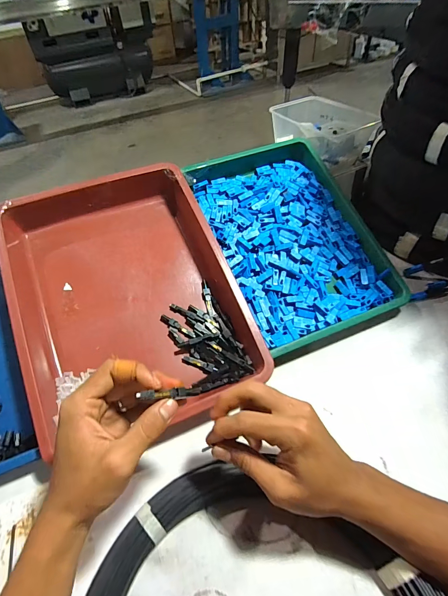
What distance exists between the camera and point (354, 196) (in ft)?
2.048

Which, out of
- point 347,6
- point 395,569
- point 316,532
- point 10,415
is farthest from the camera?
point 347,6

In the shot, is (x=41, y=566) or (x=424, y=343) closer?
(x=41, y=566)

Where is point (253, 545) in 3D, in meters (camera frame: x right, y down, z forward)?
(0.027, 0.228, 0.290)

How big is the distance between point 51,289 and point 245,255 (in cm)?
27.5

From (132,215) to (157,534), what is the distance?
1.334 ft

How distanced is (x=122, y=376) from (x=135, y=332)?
0.579 feet

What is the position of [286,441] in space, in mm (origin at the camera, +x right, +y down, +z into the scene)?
(47, 109, 243)

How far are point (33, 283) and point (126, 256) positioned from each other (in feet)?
0.426

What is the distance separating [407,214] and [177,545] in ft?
1.750

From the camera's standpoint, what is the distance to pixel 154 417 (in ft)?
0.789

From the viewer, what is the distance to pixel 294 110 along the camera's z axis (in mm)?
653

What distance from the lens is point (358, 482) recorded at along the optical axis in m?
0.257

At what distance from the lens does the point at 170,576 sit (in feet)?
0.905

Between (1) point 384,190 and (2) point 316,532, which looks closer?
(2) point 316,532

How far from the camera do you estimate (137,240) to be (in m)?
0.470

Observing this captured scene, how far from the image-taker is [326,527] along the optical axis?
0.961 ft

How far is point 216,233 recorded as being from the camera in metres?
0.478

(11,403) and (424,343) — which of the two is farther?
(424,343)

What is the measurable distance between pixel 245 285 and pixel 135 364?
0.228 m

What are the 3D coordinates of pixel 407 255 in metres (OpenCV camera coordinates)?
(0.290, -0.067, 0.529)

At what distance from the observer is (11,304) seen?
0.358 meters

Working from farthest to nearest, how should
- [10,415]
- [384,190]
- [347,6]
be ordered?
[347,6] > [384,190] > [10,415]
